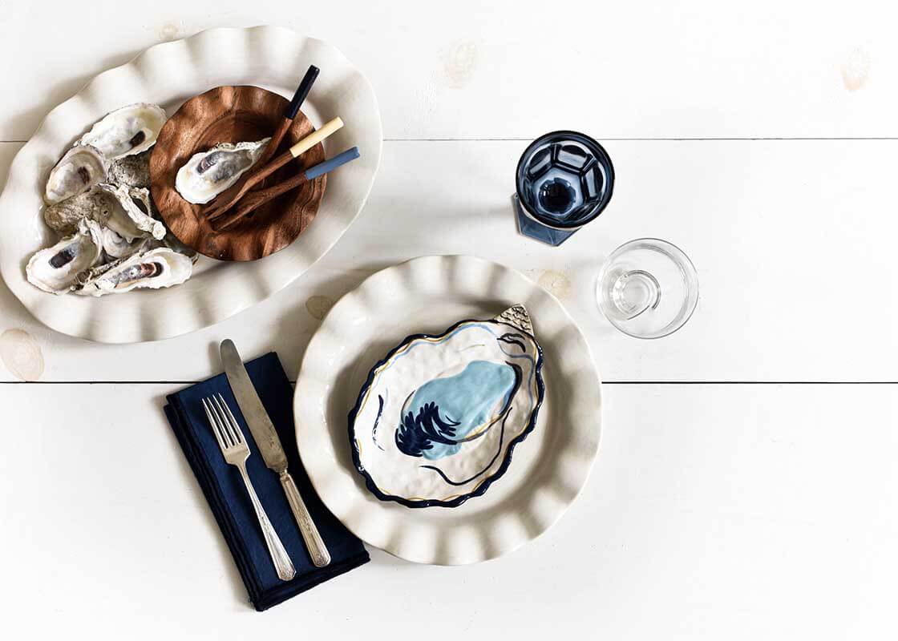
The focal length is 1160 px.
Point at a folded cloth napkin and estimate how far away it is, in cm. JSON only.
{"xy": [264, 483], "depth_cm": 112.7}
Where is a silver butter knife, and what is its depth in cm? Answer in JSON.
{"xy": [271, 448], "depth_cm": 111.3}
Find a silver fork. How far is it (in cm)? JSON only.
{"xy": [239, 461], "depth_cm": 111.9}
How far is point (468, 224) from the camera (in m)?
1.15
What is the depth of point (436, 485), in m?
1.11
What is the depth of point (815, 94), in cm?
116.7
